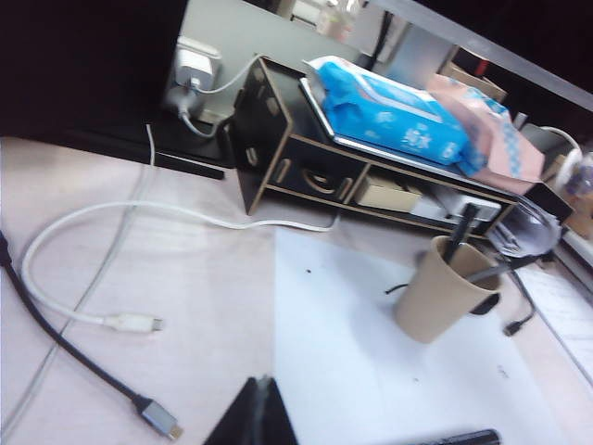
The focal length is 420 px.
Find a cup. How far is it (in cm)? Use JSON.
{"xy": [437, 297], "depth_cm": 39.6}
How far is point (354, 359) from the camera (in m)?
0.378
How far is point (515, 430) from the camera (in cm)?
39.5
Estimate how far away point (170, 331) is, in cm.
32.0
